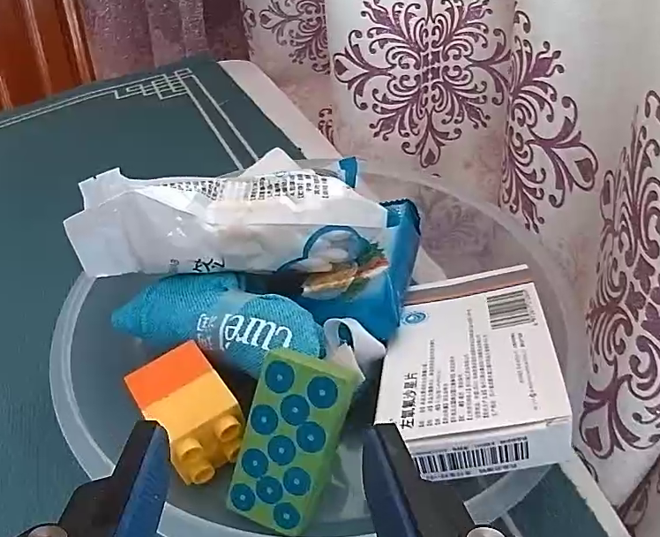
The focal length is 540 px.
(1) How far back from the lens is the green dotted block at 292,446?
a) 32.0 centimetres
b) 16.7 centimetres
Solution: b) 16.7 centimetres
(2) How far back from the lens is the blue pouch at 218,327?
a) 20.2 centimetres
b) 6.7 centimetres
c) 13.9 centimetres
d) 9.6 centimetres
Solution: a) 20.2 centimetres
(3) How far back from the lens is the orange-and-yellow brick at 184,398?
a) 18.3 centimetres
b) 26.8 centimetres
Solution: a) 18.3 centimetres
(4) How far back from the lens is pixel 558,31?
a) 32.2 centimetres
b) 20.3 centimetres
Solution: b) 20.3 centimetres
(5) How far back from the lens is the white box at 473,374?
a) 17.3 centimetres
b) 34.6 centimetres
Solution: a) 17.3 centimetres
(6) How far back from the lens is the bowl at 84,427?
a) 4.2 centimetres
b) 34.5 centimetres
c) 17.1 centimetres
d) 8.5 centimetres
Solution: c) 17.1 centimetres
